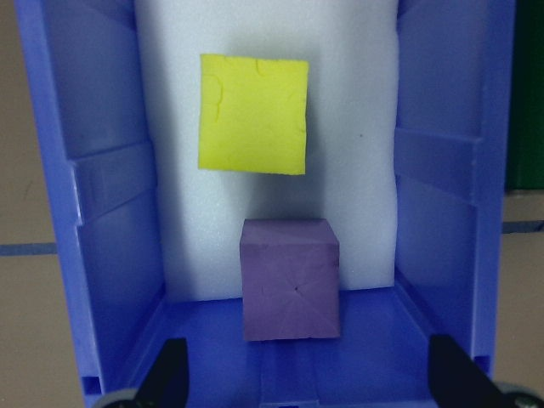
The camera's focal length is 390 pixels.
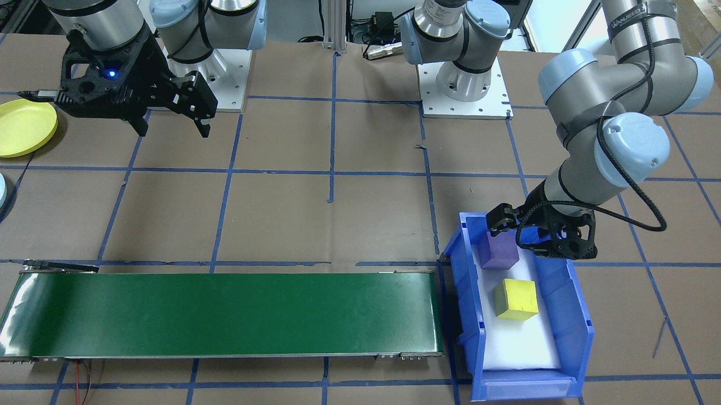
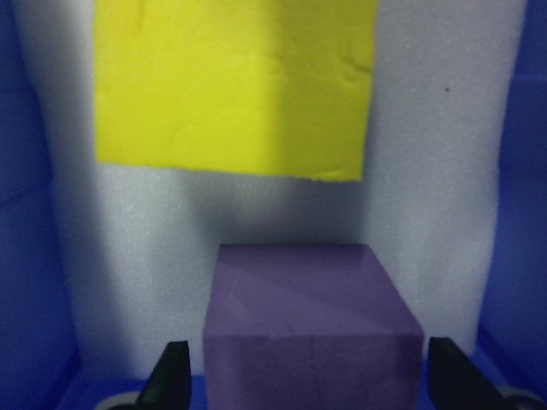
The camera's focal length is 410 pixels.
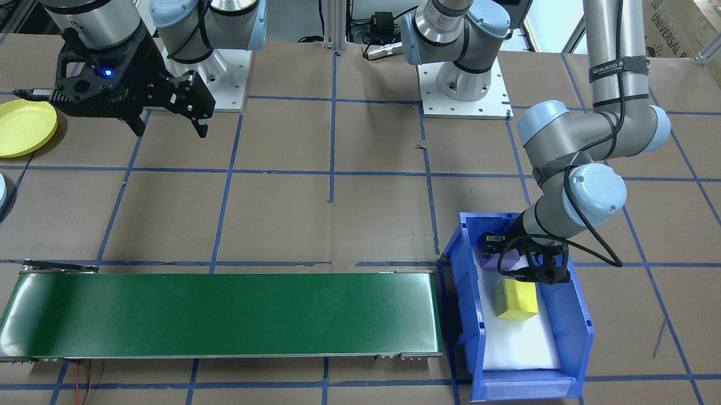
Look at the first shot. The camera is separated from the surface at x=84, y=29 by 19.8 centimeters.
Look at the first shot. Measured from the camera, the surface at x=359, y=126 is 27.3 centimeters away.
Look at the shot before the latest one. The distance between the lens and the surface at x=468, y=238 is 16.8 centimeters.
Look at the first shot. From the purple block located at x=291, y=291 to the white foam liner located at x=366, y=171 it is 10.5 centimeters.
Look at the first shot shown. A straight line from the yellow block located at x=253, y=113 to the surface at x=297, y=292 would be 10.7 centimeters long.
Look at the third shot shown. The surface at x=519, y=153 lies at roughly 14.7 centimeters from the camera.
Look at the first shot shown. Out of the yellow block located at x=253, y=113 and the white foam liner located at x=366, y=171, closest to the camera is the yellow block.
